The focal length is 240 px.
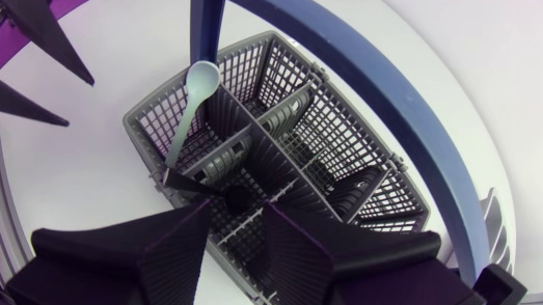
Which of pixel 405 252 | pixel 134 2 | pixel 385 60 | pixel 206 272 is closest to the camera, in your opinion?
pixel 405 252

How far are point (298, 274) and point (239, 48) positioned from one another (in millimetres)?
175

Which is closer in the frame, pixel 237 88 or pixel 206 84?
pixel 206 84

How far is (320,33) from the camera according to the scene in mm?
65

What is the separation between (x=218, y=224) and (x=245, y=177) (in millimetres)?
58

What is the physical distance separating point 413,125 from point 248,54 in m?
0.190

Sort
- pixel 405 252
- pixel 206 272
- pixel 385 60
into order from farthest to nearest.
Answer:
pixel 206 272 > pixel 385 60 > pixel 405 252

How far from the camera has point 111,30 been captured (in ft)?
0.960

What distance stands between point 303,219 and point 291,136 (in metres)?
0.189

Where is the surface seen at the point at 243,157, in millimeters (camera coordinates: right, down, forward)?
(-24, 4, 200)

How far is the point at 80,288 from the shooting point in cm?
2.8

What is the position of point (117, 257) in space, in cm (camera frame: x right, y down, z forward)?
(-2.7, 1.9, 3.2)

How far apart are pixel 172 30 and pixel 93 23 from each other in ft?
0.566

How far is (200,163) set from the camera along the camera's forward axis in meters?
0.156

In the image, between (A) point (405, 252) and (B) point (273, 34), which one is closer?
(A) point (405, 252)

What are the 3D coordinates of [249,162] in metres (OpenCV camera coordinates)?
(-0.020, 0.009, 0.219)

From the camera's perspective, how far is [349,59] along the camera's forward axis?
63 mm

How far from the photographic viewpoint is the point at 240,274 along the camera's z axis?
12.9cm

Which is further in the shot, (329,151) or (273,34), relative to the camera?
(329,151)

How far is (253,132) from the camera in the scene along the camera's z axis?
16.9 cm

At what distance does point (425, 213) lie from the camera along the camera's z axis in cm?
17.2

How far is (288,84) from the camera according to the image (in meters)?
0.225

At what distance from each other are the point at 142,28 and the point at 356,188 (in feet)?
1.249
